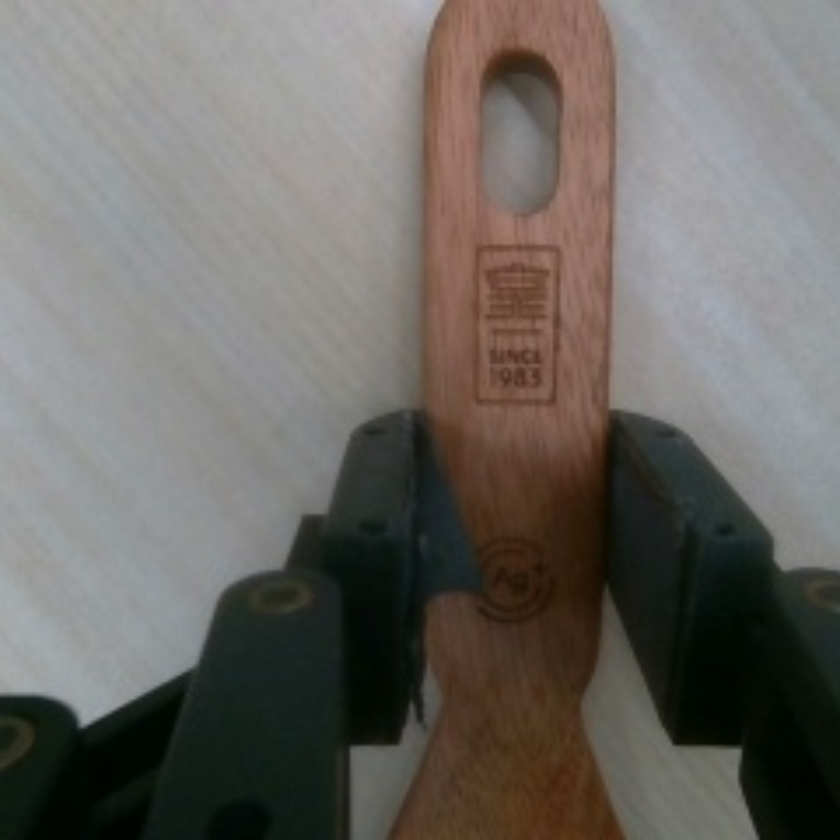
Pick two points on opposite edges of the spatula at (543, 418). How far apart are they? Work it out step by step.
True span ≈ 2.1 cm
Endpoints: (428, 418), (607, 418)
Span in pixels = 607 − 428 = 179 px
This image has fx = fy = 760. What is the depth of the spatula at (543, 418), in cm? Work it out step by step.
Distance = focal length × true span / span in pixels = 760 × 2.1 / 179 = 8.9 cm
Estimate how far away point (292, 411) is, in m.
0.115
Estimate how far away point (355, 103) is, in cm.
11.0
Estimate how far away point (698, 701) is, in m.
0.076
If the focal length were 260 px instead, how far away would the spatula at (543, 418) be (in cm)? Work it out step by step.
Distance = focal length × true span / span in pixels = 260 × 2.1 / 179 = 3.1 cm
